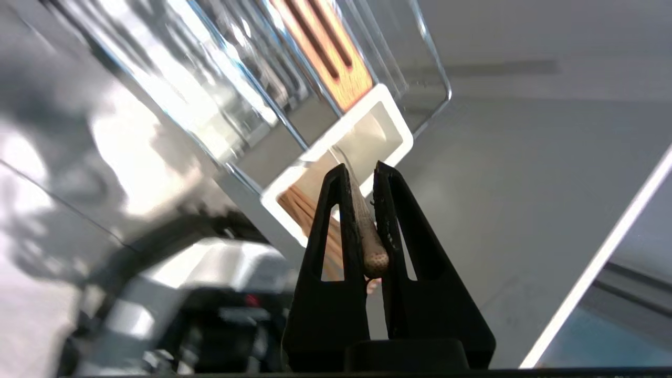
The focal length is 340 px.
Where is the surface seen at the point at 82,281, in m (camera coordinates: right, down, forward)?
(-0.581, 0.203, 0.776)

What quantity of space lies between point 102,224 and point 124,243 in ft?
0.205

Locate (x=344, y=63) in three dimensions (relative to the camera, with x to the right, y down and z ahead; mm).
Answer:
(8, -115, 303)

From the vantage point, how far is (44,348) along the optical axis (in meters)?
0.776

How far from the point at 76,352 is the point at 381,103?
668mm

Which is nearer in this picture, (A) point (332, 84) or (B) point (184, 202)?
(A) point (332, 84)

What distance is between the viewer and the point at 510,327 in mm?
230

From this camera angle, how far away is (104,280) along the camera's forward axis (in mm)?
795

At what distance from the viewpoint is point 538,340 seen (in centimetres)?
21.5

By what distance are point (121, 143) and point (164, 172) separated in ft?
0.350

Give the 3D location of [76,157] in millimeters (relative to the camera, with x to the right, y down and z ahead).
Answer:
(-544, -74, 711)

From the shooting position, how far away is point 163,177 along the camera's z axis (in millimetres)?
798

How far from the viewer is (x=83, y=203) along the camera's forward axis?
2.419 ft

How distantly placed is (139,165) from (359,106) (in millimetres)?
652

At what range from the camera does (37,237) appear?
716 mm

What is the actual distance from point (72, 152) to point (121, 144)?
0.292 ft

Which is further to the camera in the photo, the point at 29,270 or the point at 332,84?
the point at 29,270

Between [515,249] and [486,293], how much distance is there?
0.146ft

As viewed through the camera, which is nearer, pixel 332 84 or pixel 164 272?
pixel 332 84

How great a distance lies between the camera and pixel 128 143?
2.460 feet

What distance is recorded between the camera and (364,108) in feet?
1.051
